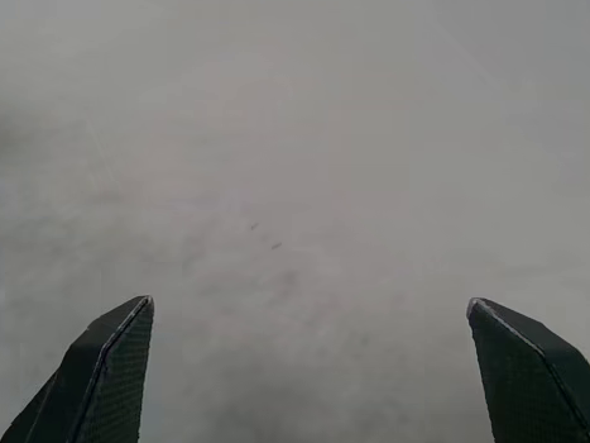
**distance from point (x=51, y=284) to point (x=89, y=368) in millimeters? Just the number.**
128

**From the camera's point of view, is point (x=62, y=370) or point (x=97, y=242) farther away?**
point (x=97, y=242)

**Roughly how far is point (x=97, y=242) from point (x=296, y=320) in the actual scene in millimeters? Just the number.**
89

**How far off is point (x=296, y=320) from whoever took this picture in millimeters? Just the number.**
178

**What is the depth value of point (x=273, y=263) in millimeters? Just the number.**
198

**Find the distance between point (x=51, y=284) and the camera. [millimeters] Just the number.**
184

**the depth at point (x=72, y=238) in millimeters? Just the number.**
201

